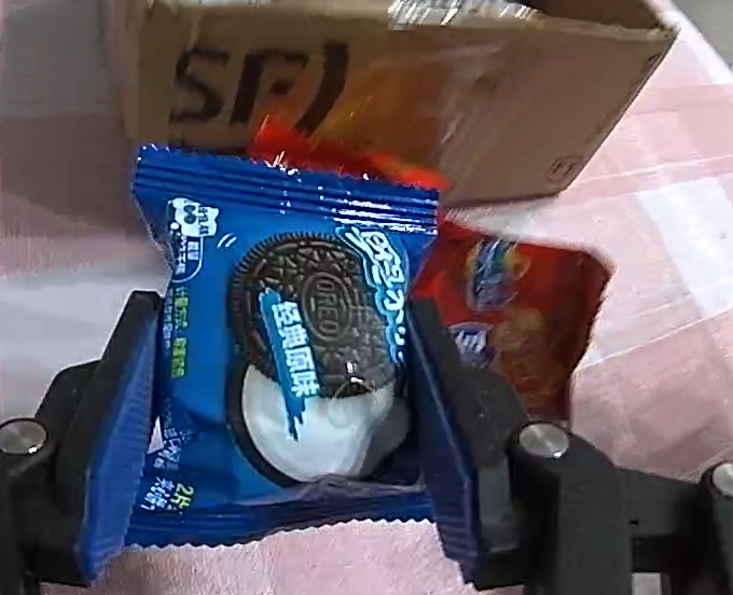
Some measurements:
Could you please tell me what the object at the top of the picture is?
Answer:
It is a brown cardboard box with dark lettering on its side.
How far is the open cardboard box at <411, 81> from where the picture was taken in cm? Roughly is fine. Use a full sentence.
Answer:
As far as I can tell, the open cardboard box at <411, 81> is 19 centimeters from the camera.
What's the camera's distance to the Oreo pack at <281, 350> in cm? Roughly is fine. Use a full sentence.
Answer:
The range from the camera to the Oreo pack at <281, 350> is 11 centimeters.
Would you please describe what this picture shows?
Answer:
A black gripper with blue pads holds a blue Oreo packet in front of a red package and a cardboard box, above a pink and white cloth.
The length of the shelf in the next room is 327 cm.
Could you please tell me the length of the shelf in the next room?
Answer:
The shelf in the next room is 327 cm long.
